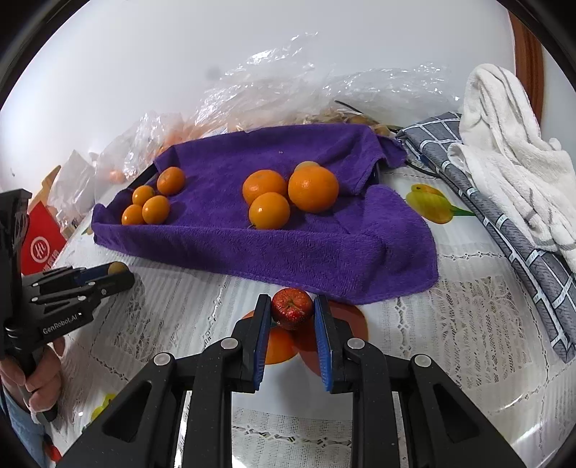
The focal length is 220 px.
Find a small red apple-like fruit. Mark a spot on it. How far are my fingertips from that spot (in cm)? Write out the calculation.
Where the fingertips would meet: pixel (294, 306), depth ≈ 12.9 cm
Small red apple-like fruit: pixel (292, 307), depth ≈ 10.8 cm
Ahead = object depth − fingertip depth = 10.8 − 12.9 = -2.1 cm
Right of the fingertips ≈ -0.1 cm
Down from the fingertips ≈ -0.5 cm
Distance = √(ahead² + right² + down²) = √((-2.1)² + (-0.1)² + (-0.5)²) = 2.2 cm
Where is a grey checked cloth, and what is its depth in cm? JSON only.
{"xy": [442, 130], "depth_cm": 20.7}
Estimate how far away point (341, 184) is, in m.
0.196
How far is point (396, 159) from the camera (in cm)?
23.2
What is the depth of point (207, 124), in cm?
31.5
